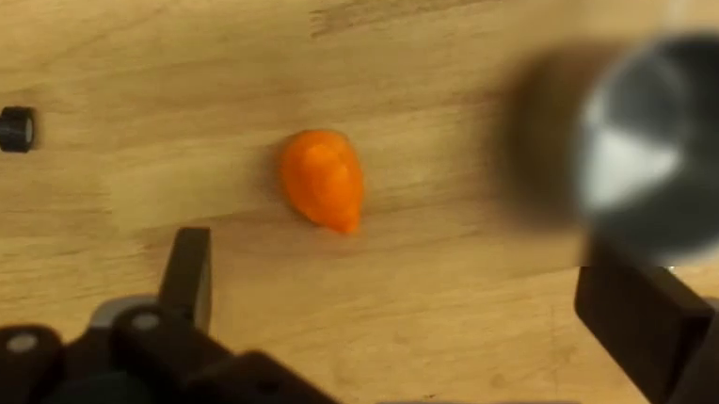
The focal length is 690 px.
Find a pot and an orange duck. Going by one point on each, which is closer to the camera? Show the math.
Pot: at (695, 139), depth: about 33.3 cm
Orange duck: at (321, 179), depth: about 30.2 cm
Compare the depths: 30.2 < 33.3
Closer: orange duck
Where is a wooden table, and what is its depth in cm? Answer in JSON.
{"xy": [188, 26], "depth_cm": 32.2}
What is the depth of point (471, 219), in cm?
35.2
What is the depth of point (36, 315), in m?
0.35
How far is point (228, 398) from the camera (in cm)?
8.8
